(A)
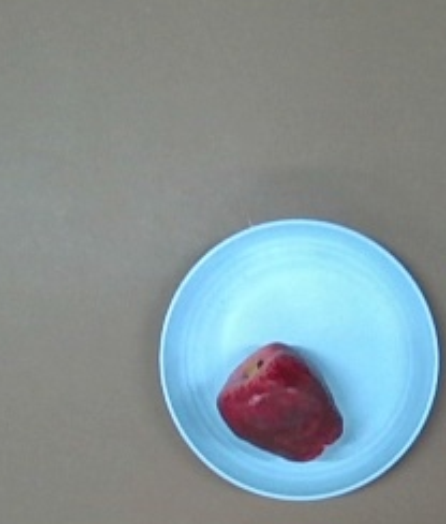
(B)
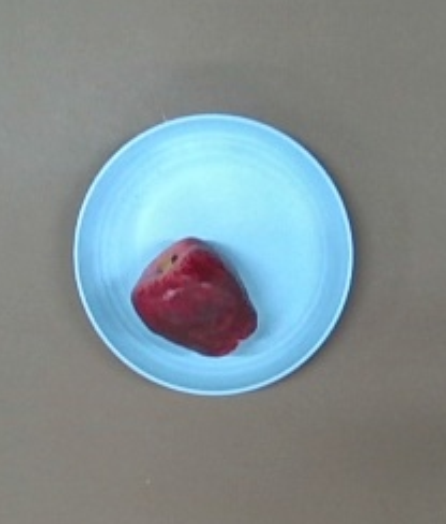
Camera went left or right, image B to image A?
Left
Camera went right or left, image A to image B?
Right
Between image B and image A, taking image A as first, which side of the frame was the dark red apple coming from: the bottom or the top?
The bottom
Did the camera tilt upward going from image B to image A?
Yes
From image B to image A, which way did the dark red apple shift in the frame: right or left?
Right
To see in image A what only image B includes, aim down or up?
Down
